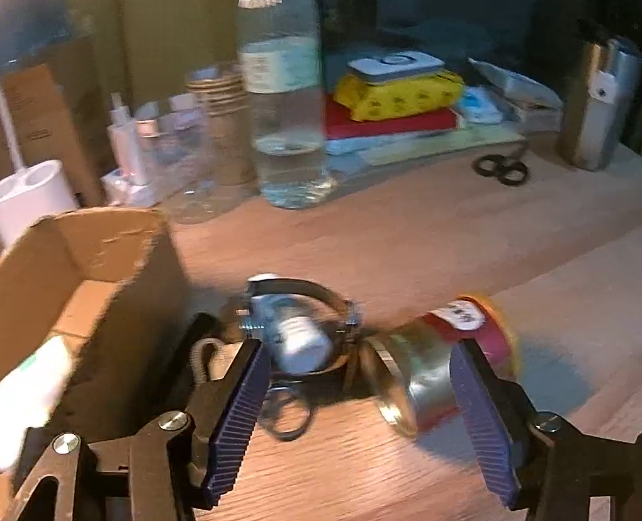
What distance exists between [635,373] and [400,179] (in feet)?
0.889

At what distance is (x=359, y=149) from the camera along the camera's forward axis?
407 mm

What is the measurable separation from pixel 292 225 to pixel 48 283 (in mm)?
207

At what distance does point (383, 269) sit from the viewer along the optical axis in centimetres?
27.7

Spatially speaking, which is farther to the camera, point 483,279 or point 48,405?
point 483,279

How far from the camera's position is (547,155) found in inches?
15.36

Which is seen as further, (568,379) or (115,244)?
(115,244)

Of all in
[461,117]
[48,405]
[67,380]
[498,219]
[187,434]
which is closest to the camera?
[187,434]

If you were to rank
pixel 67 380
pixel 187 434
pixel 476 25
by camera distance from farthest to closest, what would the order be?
pixel 476 25
pixel 67 380
pixel 187 434

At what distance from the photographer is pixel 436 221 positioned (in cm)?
31.3

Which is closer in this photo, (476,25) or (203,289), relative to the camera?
(203,289)

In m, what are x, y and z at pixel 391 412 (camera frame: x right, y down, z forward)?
(0.035, 0.080, 0.189)

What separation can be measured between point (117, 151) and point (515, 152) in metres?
0.430

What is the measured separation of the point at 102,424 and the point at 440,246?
0.255 metres

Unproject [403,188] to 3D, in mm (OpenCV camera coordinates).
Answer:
(77, -67, 353)

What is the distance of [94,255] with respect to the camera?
25.9 cm

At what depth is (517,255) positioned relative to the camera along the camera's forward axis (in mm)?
273

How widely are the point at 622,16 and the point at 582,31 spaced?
0.668 meters

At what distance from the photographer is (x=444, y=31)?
0.557 metres

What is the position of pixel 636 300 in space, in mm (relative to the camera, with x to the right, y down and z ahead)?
(236, 34, 221)

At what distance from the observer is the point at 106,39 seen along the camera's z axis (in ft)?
1.137

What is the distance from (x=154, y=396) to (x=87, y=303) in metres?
0.118

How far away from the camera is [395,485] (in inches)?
6.39
